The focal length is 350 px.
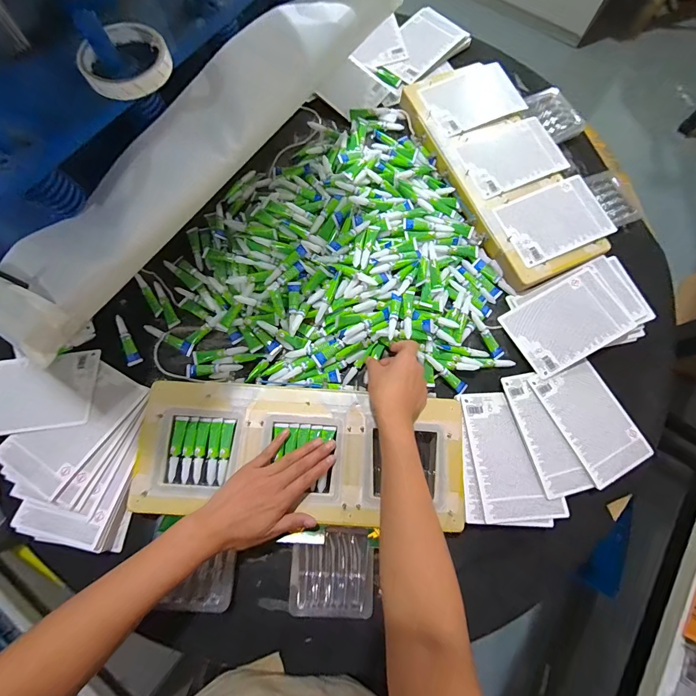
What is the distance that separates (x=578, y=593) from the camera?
1086 mm

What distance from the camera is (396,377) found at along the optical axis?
0.43 meters

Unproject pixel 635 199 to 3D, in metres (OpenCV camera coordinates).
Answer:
(0.506, -0.261, 0.612)

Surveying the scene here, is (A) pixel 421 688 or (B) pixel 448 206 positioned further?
(B) pixel 448 206

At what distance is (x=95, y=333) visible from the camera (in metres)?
0.53

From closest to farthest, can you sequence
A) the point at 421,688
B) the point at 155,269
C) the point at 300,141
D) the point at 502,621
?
the point at 421,688, the point at 502,621, the point at 155,269, the point at 300,141

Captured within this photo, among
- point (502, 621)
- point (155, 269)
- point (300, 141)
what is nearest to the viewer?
point (502, 621)

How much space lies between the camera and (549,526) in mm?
449

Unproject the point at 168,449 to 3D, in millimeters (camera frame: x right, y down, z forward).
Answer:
(-234, 133, 454)

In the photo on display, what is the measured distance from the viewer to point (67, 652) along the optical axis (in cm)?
30.3

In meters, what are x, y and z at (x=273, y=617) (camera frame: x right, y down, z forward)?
(-0.097, 0.348, 0.448)

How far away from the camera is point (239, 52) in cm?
42.2

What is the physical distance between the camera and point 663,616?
468 millimetres

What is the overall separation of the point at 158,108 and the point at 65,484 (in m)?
0.48

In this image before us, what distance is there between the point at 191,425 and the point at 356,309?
281 mm

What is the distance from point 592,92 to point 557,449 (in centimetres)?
202.4

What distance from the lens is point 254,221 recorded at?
1.805 feet

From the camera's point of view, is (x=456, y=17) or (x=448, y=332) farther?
(x=456, y=17)

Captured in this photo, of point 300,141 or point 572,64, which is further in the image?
point 572,64

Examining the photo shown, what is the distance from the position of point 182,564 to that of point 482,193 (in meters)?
0.66

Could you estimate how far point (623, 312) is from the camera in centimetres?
53.1

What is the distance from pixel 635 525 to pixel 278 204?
1354mm

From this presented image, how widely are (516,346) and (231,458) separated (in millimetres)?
442
